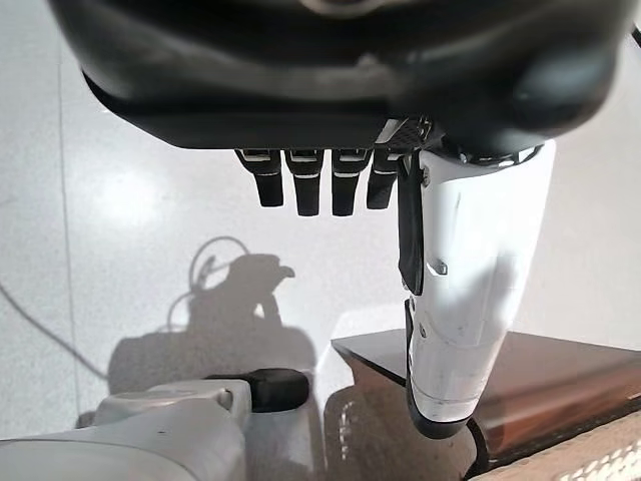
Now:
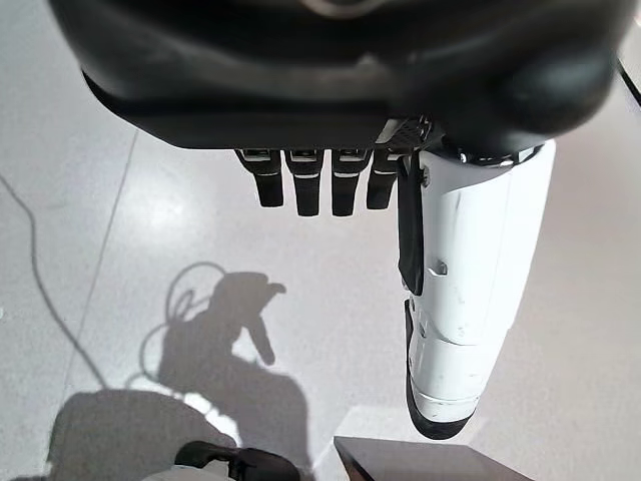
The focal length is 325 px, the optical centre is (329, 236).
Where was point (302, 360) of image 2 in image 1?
[287, 286]
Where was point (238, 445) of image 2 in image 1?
[252, 369]
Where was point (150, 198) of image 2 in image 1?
[97, 173]
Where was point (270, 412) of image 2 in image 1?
[270, 335]
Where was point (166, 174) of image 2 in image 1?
[105, 146]
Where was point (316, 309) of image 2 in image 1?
[290, 239]
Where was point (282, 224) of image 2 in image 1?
[237, 169]
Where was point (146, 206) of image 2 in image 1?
[95, 182]
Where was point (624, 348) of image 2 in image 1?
[579, 208]
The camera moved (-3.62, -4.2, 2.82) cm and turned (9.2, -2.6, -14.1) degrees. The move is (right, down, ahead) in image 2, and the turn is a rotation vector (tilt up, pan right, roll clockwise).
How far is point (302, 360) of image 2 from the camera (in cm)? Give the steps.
Same point in image 1: (287, 286)
Lens distortion: small
Without the rotation = (287, 286) rotated by (-9.2, 2.6, 14.1) degrees = (283, 330)
Parallax in y = 330 - 360 = -30 px
Pixels from centre = 330 - 236 = 94 px
Depth = (focal length · move down - pixels from centre · move ahead) / parallax = (325 · (-4.2) - 94 · 2.82) / (-30) = (-1365 - 265.08) / (-30) = -1630.08 / (-30) = 54.3 cm
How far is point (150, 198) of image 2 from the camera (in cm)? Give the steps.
Same point in image 1: (97, 173)
Lens distortion: small
Without the rotation = (97, 173) rotated by (-9.2, 2.6, 14.1) degrees = (140, 177)
Parallax in y = 177 - 198 = -21 px
Pixels from centre = 177 - 236 = -59 px
Depth = (focal length · move down - pixels from centre · move ahead) / parallax = (325 · (-4.2) - (-59) · 2.82) / (-21) = (-1365 - (-166.38)) / (-21) = -1198.62 / (-21) = 57.1 cm
